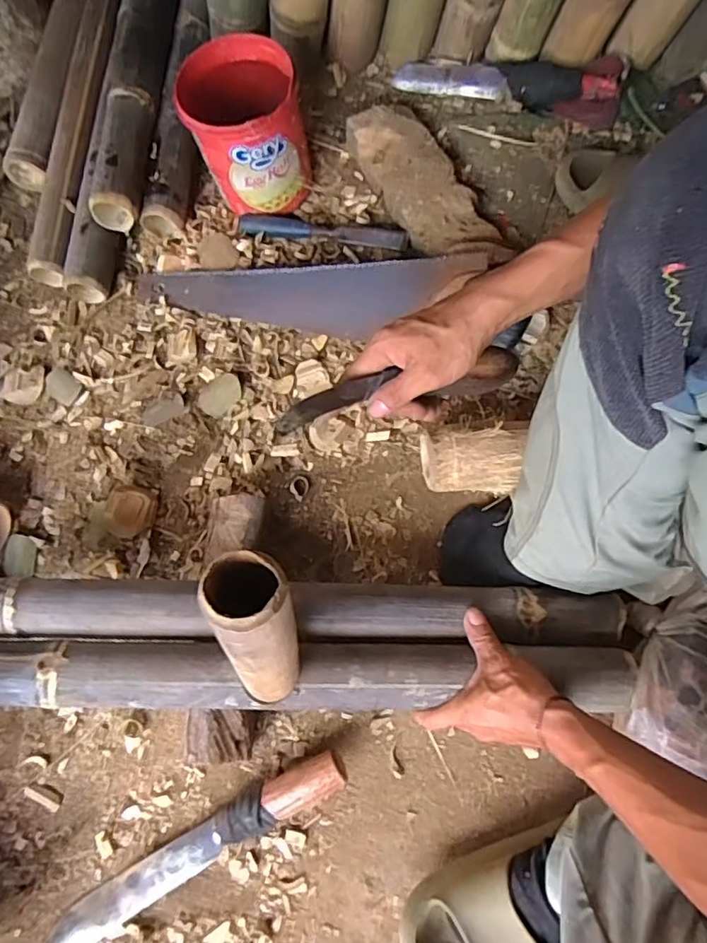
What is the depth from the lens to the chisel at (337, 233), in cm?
76.2
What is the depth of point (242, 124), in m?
0.658
